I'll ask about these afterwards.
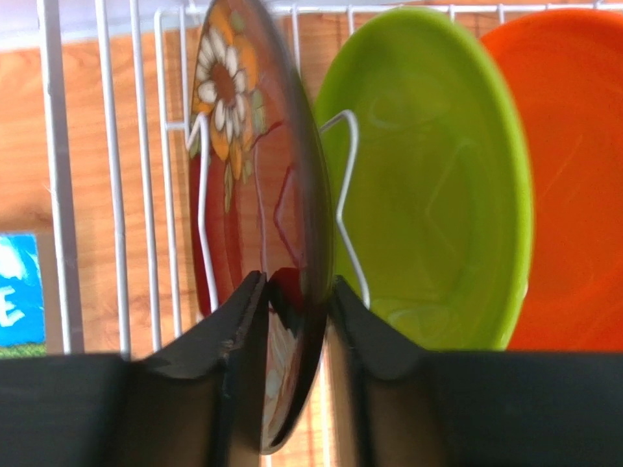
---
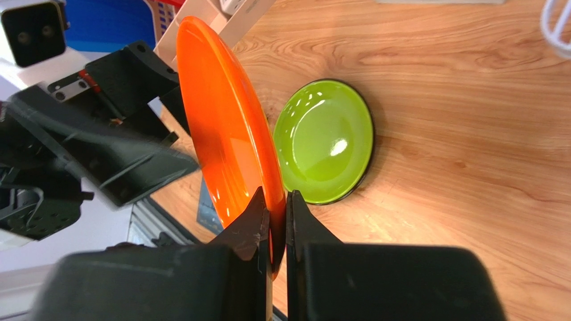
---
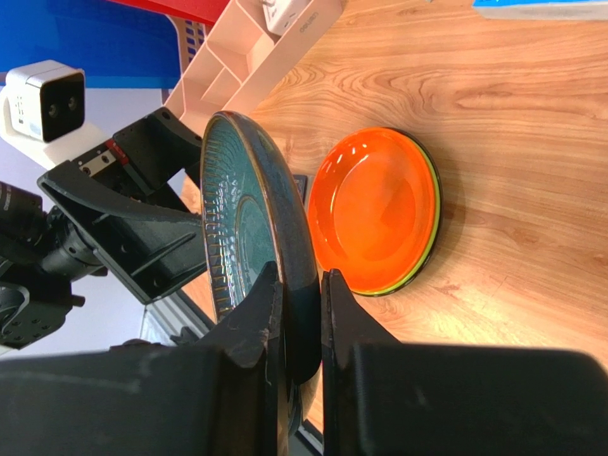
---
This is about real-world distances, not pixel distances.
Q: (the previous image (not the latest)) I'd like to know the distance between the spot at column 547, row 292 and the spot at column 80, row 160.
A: 36.0 centimeters
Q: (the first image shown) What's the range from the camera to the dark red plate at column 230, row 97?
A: Around 16.0 centimeters.
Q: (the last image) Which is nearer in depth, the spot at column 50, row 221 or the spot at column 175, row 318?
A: The spot at column 50, row 221, by the look of it.
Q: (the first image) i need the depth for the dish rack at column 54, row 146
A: Roughly 21.5 centimeters from the viewpoint.
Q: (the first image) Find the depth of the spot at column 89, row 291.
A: 22.0 centimeters.
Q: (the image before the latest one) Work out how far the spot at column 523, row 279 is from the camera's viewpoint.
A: 23.3 centimeters.
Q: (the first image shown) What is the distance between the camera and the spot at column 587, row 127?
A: 15.1 centimeters or so.
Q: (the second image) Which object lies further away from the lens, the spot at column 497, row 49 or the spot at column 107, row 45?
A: Probably the spot at column 107, row 45.
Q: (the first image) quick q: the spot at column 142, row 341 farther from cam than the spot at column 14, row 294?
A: yep
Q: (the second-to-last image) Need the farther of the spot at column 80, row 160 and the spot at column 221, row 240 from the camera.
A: The spot at column 80, row 160 is further.
